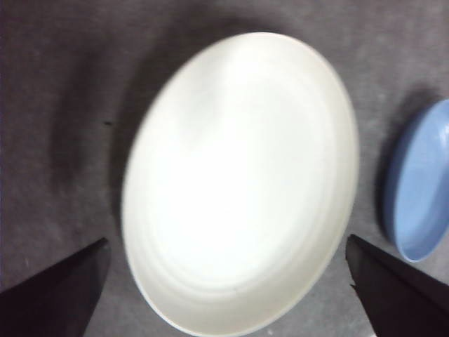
* **camera range to the white plate at x=240, y=179:** 23.8 cm
* **the blue plate at x=417, y=191 forward separation from the gripper tips along the approach axis:** 26.8 cm
* **required lateral move for the blue plate at x=417, y=191:** right
* **the white plate at x=240, y=179 sideways distance from gripper:** 0.7 cm right
